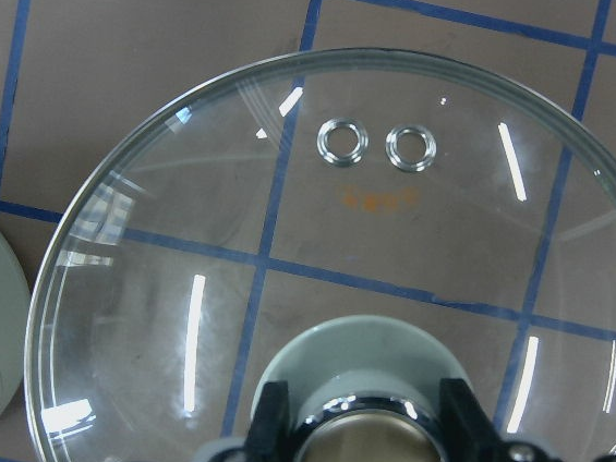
1. What depth would a depth sensor at the camera report for the point at column 484, row 332?
(A) 42.9 centimetres
(B) 80.3 centimetres
A
2. Which has more distance from the camera: the point at column 305, row 211 or the point at column 458, row 369?
(A) the point at column 305, row 211
(B) the point at column 458, row 369
A
3. Which is nearer to us in this shot, the point at column 71, row 427 or the point at column 369, row 274?
(A) the point at column 369, row 274
(B) the point at column 71, row 427
B
4. I want to know how far the point at column 318, row 241 is from the camera.
(A) 176.1 centimetres
(B) 42.0 centimetres
(C) 360.7 centimetres
(D) 86.0 centimetres
B
